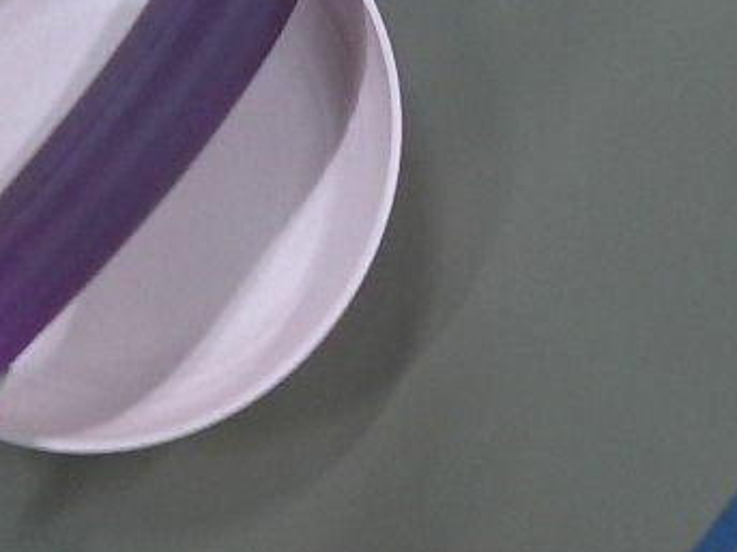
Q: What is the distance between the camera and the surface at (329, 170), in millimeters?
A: I'd estimate 338mm.
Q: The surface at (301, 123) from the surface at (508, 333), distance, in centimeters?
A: ~10.1cm
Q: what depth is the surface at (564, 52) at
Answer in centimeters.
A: Somewhere near 34.5cm.
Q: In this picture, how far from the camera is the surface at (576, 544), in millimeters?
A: It's roughly 313mm from the lens.
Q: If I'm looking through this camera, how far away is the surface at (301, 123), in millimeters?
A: The surface at (301, 123) sits about 345mm away.
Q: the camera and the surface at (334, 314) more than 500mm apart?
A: no
